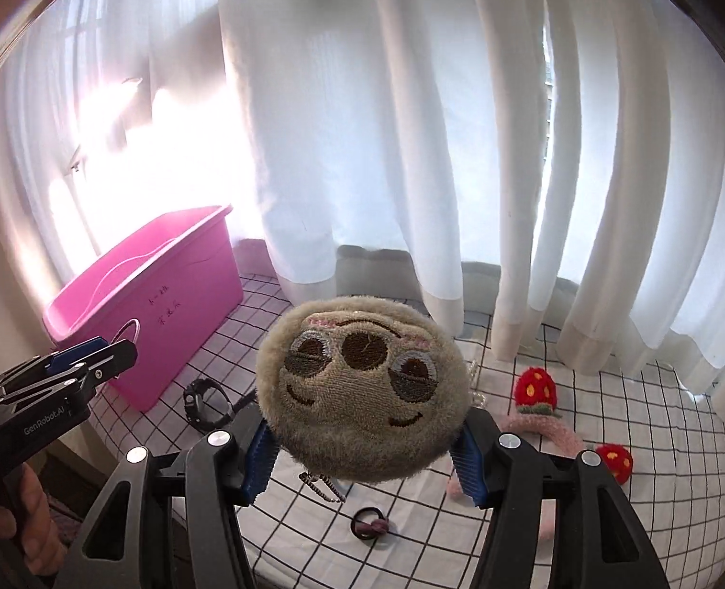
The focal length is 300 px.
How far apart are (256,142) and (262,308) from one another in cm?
29.6

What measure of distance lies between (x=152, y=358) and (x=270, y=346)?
383mm

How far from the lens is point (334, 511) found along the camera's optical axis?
9.33 inches

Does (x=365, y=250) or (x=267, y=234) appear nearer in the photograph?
(x=267, y=234)

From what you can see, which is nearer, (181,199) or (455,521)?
(455,521)

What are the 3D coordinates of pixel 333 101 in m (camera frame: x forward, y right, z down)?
(0.354, -0.042, -0.278)

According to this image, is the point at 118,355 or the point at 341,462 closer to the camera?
the point at 341,462

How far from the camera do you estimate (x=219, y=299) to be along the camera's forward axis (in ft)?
1.566

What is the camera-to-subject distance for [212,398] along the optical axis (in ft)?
1.197

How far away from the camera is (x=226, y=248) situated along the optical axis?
46.8 cm

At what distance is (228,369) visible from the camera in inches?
15.97

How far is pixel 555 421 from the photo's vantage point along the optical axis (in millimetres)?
251

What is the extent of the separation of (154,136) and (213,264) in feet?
1.080

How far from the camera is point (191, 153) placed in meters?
0.423

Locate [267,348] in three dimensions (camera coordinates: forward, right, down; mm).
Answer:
(92, -31, 18)

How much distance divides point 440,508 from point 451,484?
2.9cm

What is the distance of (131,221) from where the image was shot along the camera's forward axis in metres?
0.568

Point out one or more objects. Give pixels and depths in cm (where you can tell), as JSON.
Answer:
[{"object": "black watch", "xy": [206, 401], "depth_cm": 36.0}, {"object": "plush sloth charm", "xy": [362, 384], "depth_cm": 8.2}, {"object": "hair tie", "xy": [370, 523]}]
